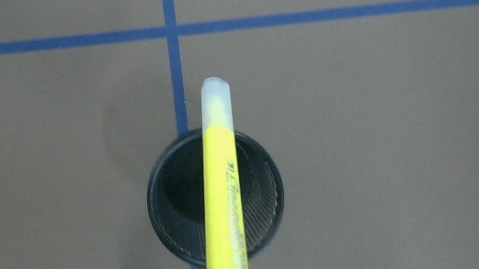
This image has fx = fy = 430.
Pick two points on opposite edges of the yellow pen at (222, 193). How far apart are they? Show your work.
True size ≈ 1.6 cm
Edge pixels: (204, 195), (240, 193)
Size in pixels = √((240 − 204)² + (195 − 193)²) = 36 px
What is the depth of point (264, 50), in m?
0.391
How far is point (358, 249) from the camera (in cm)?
38.2
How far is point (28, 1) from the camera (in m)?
0.386
